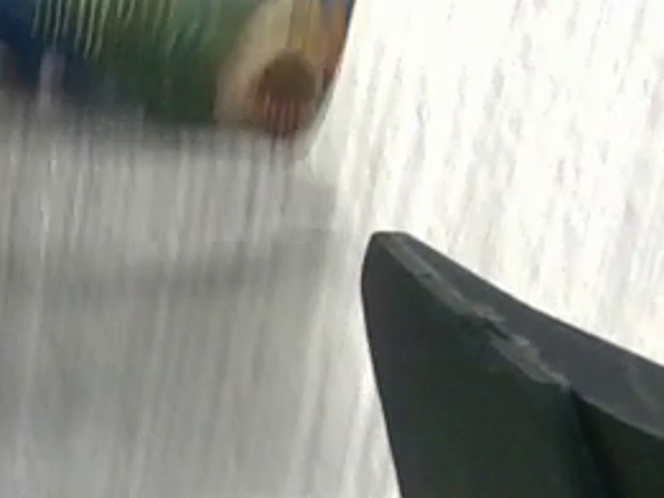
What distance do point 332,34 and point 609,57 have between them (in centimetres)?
7.4

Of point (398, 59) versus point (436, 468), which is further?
point (398, 59)

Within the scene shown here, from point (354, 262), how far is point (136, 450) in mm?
49

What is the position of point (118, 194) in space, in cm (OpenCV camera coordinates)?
(-3.4, -0.8, 15.5)

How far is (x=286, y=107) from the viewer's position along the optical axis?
0.119 metres

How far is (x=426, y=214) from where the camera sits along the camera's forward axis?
173 millimetres

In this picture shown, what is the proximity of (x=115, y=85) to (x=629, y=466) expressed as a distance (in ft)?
0.216

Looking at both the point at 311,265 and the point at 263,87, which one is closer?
the point at 263,87

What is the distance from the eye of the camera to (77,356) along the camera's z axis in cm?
16.3

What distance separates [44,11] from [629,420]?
0.069 meters

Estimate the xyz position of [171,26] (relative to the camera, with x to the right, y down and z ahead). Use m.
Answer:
(-0.018, -0.025, 0.108)

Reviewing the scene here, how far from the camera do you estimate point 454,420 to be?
118 mm

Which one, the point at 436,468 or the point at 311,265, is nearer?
the point at 436,468

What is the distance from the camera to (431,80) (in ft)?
0.542

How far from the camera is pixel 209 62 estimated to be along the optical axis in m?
0.112

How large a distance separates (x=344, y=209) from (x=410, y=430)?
0.150 feet

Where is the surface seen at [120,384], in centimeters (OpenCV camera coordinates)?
(-3.5, 2.3, 16.7)

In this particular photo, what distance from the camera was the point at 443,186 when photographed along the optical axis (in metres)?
0.173

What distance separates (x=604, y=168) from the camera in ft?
0.594

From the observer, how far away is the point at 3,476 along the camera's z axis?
16.7 centimetres

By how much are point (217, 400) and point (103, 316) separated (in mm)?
26
